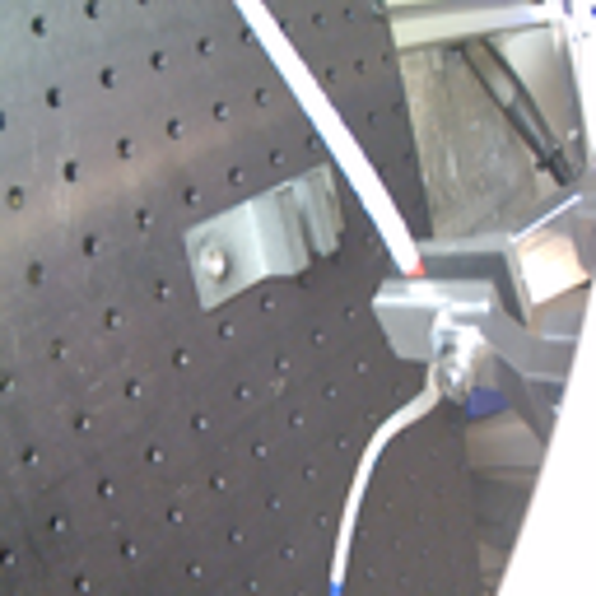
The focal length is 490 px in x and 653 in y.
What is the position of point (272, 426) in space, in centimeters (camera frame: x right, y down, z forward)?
(-1.1, 5.0, 24.8)

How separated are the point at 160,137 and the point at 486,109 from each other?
1.718 ft

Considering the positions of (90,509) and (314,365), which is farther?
(314,365)

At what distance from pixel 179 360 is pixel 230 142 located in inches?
3.23

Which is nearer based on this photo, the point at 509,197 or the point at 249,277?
the point at 249,277

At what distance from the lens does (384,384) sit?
295mm

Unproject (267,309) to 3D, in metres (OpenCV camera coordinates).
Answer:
(-0.013, 0.005, 0.247)

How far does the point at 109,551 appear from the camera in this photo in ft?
0.649

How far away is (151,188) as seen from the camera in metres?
0.208

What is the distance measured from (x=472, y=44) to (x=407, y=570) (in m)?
0.443

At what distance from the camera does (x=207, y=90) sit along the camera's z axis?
0.223 meters

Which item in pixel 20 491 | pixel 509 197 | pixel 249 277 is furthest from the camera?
pixel 509 197

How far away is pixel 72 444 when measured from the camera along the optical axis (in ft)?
0.620

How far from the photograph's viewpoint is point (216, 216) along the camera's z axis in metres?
0.228

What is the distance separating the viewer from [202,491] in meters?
0.225

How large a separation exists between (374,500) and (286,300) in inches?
4.59

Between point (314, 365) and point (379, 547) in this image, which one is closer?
point (314, 365)

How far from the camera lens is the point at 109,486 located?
199 mm

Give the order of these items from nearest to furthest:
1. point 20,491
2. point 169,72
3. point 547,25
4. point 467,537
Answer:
1. point 20,491
2. point 169,72
3. point 467,537
4. point 547,25

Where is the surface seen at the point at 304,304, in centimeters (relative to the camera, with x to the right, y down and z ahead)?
(0.6, 0.3, 25.9)

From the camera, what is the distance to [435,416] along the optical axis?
326mm

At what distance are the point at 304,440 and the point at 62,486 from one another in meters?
0.128

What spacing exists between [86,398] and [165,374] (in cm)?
3.7
